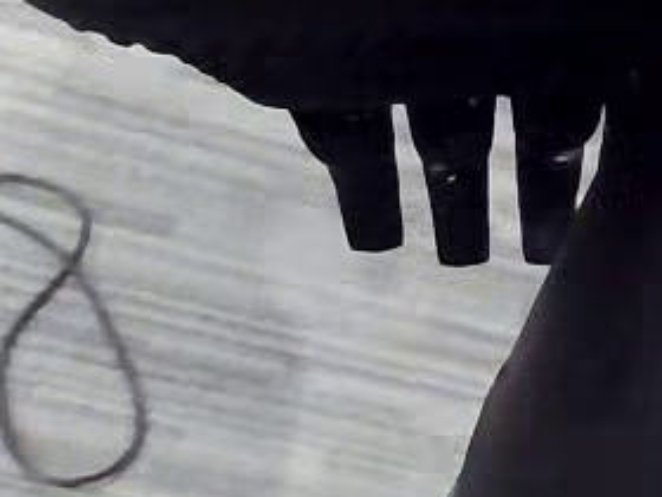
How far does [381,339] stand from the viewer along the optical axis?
2.249 feet

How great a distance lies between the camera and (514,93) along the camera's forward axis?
7.8 cm

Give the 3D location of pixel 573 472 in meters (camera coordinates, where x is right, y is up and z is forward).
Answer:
(0.023, -0.022, 0.066)

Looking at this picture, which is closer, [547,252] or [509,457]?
[509,457]

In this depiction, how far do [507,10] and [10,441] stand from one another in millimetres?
665

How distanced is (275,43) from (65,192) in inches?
28.28

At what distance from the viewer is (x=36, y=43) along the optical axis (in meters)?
0.834

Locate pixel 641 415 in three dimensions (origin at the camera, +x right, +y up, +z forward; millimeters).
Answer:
(27, -15, 59)

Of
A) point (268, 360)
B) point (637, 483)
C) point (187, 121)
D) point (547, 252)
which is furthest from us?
point (187, 121)

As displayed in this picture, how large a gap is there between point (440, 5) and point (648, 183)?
0.024 metres

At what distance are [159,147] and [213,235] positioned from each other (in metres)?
0.111

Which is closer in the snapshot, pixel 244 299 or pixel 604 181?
pixel 604 181

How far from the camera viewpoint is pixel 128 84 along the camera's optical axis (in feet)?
2.669

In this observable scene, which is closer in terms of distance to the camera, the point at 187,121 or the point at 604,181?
the point at 604,181

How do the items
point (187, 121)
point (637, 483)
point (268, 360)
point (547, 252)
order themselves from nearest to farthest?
point (637, 483), point (547, 252), point (268, 360), point (187, 121)

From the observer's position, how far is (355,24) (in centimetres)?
6.9

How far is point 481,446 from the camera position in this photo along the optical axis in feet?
0.266

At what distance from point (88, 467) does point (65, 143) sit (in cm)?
31.4

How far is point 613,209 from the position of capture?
0.061m

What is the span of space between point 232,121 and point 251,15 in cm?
73.9

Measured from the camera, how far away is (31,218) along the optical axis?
29.21 inches

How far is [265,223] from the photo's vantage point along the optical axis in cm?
74.1

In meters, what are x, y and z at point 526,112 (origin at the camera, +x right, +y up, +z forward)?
(0.030, 0.021, 0.109)
